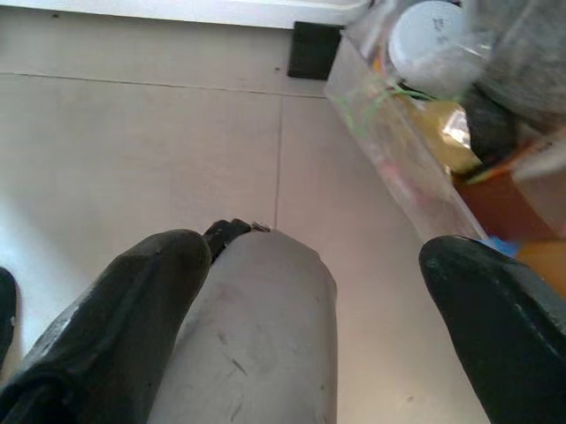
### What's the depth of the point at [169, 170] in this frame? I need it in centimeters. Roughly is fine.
I'd estimate 45 centimeters.

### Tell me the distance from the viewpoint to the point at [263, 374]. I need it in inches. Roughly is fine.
Depth: 4 inches.

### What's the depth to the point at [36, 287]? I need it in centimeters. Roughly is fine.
It's roughly 42 centimeters from the lens.

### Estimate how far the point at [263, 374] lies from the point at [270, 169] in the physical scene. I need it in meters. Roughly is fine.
Around 0.38 meters.

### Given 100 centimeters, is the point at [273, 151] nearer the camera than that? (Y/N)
Y

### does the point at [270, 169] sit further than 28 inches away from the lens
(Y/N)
N

